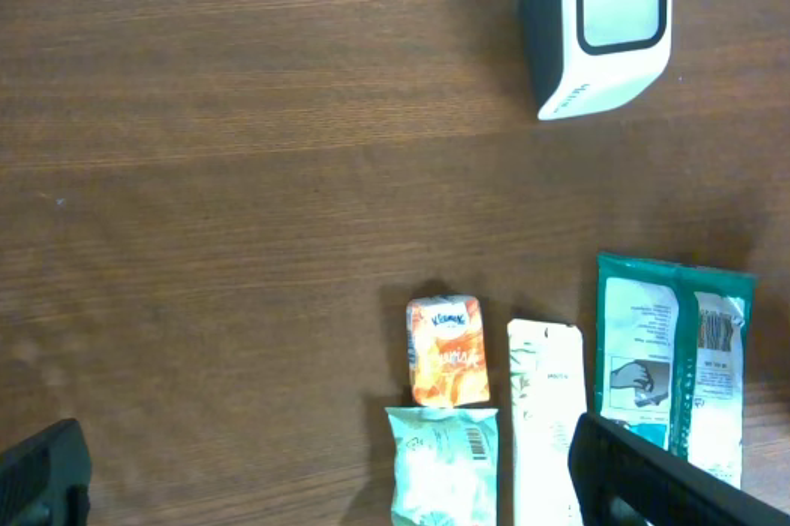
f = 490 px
[request] If the arm slides the barcode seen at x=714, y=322 to the left in the image, does that move it away from or toward the pale green plastic packet seen at x=446, y=438?
Options: away from | toward
[reply] toward
[request] Scanning upward from the bottom edge of the image, which of the barcode or the pale green plastic packet seen at x=446, y=438 do you hit last?
Options: the pale green plastic packet | the barcode
[reply] the barcode
[request] To tow the barcode toward the nearer side edge of the picture, do you pull it left?
Options: no | yes
[reply] no
